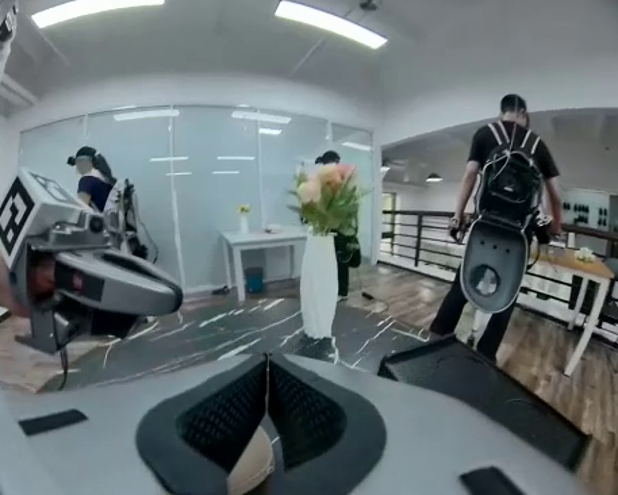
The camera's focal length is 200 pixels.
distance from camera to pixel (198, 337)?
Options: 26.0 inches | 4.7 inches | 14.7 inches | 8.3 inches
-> 14.7 inches
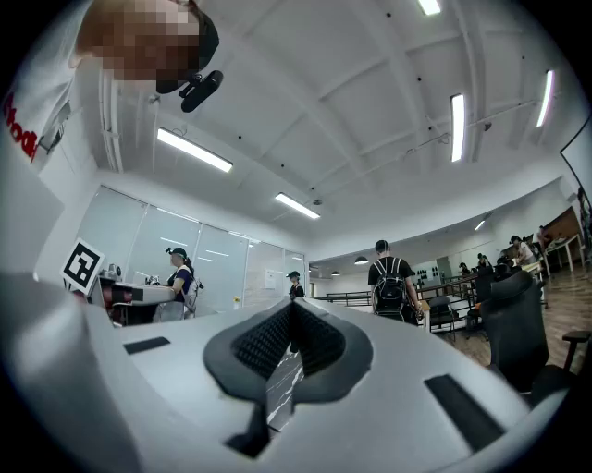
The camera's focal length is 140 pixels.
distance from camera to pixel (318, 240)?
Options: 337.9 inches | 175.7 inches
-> 175.7 inches
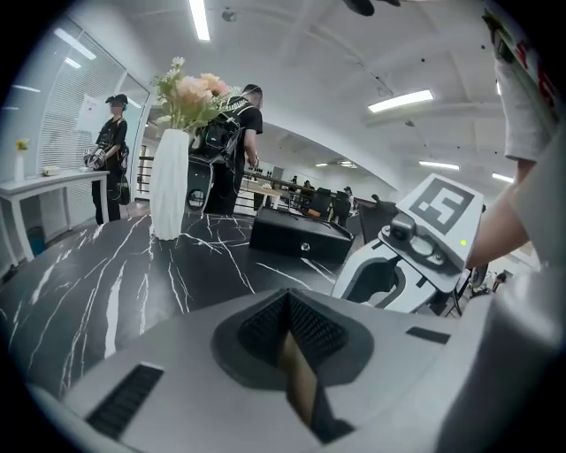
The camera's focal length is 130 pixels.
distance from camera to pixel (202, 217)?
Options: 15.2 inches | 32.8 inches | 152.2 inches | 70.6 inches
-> 15.2 inches
